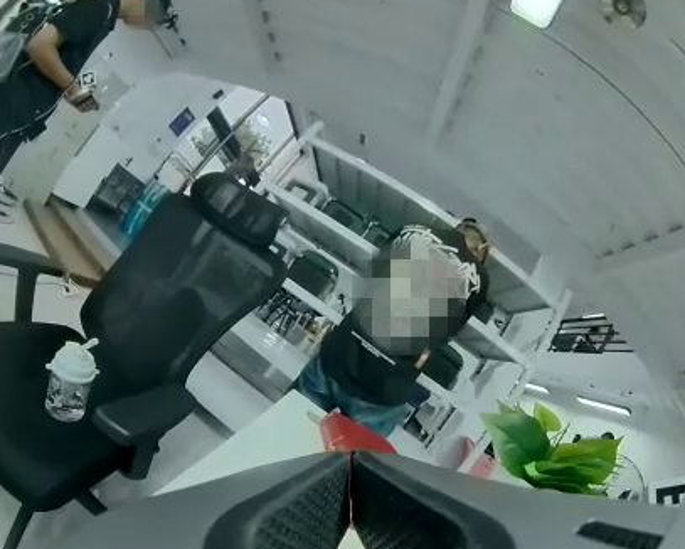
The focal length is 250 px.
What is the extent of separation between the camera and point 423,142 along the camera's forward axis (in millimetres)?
2341

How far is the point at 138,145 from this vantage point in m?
3.19

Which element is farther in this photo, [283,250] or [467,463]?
[283,250]

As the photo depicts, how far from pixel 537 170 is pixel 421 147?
3.569 feet

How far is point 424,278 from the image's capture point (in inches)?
32.02

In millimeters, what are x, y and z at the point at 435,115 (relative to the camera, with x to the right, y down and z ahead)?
(712, -1288, 1863)

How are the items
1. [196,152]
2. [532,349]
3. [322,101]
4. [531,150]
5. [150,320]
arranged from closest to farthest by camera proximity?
[150,320] < [532,349] < [531,150] < [322,101] < [196,152]

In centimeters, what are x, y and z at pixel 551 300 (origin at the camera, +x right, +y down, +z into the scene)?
(129.9, 11.1, 131.7)

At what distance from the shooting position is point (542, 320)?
146.0cm

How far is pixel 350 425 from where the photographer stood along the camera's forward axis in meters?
0.47

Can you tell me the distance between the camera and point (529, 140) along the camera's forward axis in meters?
1.63

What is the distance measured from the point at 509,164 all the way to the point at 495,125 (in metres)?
0.38

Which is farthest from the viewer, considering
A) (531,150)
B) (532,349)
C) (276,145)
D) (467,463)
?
(276,145)

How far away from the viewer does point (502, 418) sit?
20.6cm

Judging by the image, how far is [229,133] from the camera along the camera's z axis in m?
5.02

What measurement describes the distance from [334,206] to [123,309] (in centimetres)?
128.0

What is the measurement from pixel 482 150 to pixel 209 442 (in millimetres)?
2984

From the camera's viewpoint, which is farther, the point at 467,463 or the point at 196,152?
the point at 196,152

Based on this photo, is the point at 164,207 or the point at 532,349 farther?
the point at 532,349

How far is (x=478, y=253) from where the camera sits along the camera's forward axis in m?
0.99

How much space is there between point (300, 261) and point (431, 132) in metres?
1.59

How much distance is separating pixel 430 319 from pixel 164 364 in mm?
809

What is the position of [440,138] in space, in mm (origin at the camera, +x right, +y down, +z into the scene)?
(873, -1271, 2195)
